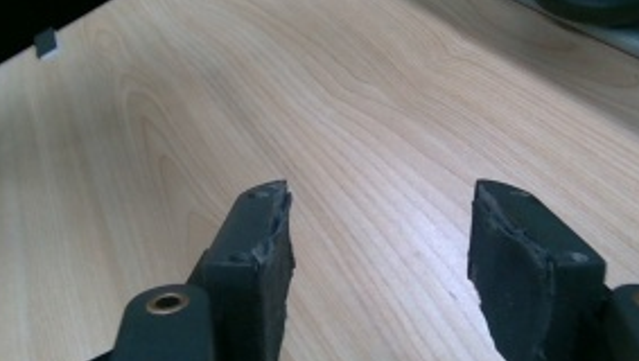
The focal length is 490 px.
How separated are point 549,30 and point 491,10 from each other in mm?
42

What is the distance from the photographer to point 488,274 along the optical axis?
0.292 feet

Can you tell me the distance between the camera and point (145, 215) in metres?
0.290

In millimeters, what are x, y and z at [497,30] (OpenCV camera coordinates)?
(107, -90, 291)

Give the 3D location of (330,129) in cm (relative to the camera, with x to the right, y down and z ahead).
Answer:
(0.7, -2.9, 28.5)

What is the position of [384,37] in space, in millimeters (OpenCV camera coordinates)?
(43, -94, 322)

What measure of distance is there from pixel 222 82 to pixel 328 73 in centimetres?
8.0

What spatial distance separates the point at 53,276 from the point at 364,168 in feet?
0.615

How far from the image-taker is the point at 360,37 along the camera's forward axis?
13.03 inches

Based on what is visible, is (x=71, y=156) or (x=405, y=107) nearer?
(x=405, y=107)

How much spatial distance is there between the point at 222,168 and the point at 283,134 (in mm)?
41

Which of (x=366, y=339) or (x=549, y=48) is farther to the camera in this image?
(x=549, y=48)

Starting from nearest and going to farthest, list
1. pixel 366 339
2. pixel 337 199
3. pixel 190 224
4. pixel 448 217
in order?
pixel 366 339 < pixel 448 217 < pixel 337 199 < pixel 190 224

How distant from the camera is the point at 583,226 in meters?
0.200

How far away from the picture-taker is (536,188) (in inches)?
8.57

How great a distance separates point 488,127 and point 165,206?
18.5 centimetres

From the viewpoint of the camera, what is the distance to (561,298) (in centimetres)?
7.0

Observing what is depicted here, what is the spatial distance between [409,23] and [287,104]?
98mm

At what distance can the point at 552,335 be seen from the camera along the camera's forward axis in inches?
2.79

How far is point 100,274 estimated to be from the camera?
0.894 feet

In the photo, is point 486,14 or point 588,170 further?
point 486,14

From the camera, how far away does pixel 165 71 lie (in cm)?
38.1

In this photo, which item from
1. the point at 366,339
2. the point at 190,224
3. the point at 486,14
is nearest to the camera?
the point at 366,339
